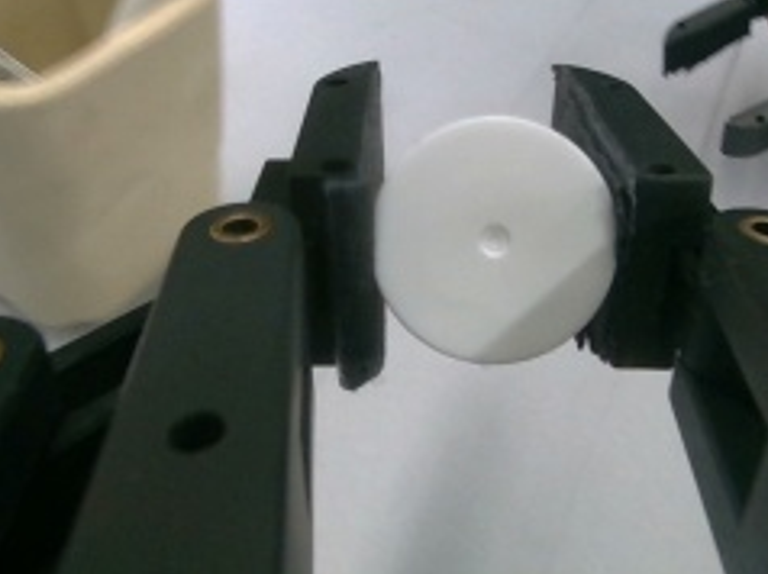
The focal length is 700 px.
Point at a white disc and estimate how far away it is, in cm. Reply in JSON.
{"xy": [492, 201], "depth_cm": 9.0}
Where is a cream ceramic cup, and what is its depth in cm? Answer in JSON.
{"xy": [50, 175], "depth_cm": 16.8}
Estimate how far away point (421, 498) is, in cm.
21.9
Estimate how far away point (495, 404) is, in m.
0.244
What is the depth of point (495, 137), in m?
0.090
